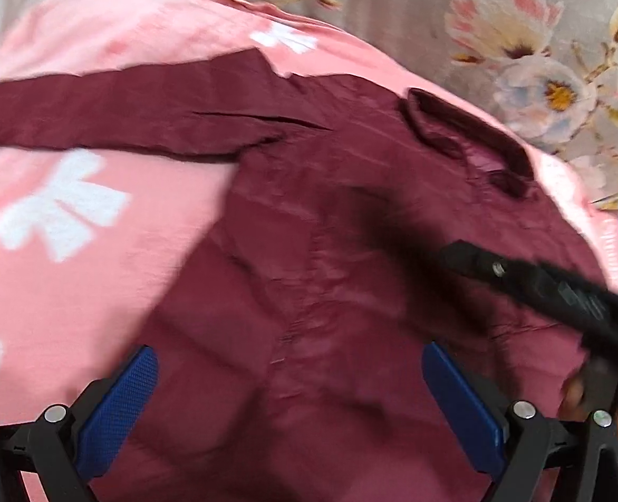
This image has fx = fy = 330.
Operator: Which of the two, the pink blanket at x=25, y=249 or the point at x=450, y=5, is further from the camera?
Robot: the point at x=450, y=5
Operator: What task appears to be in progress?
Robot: A garment appears to be being spread out or folded with grippers.
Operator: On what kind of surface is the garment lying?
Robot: It is lying on pink fabric with a white bow pattern.
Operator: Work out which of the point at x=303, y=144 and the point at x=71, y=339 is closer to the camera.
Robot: the point at x=71, y=339
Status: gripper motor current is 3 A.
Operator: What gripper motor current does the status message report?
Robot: The reported gripper motor current is 3 A.
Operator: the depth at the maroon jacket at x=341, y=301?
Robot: 8.0 inches
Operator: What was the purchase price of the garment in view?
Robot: The photo cannot show that.
